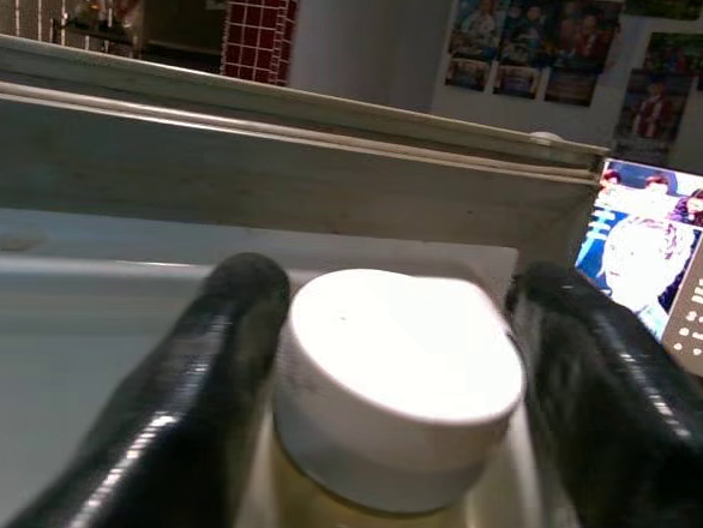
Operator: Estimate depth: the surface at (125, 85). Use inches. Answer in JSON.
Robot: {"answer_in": 4.1}
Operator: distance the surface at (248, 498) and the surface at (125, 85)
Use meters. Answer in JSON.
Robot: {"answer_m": 0.086}
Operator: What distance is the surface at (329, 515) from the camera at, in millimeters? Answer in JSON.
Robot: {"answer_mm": 77}
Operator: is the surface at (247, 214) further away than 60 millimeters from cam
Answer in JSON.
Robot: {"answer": true}
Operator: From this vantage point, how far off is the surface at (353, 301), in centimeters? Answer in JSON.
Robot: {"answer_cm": 8.4}
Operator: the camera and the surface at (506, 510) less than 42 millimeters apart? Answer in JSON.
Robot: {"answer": false}
